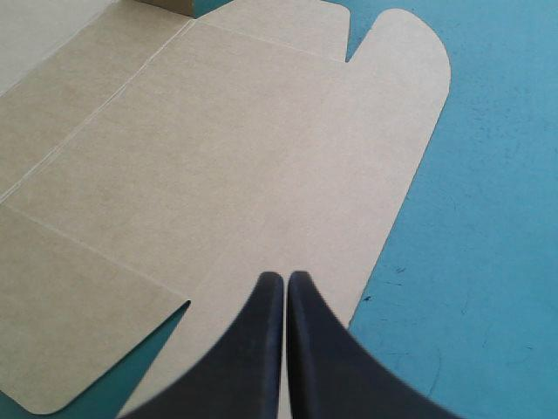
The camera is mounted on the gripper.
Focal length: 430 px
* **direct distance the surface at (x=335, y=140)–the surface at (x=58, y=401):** 27.1 centimeters
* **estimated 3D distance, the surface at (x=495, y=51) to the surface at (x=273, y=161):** 27.4 centimeters
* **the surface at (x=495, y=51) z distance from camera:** 45.1 centimeters
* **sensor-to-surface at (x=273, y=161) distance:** 36.1 centimeters
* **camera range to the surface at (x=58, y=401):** 25.2 centimeters
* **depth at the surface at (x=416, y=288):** 29.7 centimeters
